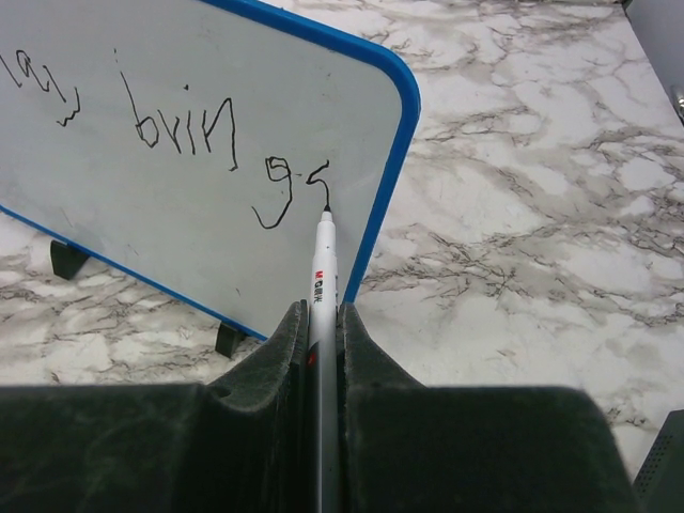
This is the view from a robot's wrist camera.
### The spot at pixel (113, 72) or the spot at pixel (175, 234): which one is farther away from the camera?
spot at pixel (175, 234)

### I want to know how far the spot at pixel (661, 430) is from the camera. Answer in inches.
11.9

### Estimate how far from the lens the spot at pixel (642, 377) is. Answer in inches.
12.6

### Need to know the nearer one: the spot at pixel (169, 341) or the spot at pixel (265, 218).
spot at pixel (265, 218)

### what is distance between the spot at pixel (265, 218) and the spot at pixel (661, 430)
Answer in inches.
12.6

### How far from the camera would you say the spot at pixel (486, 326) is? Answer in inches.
13.0

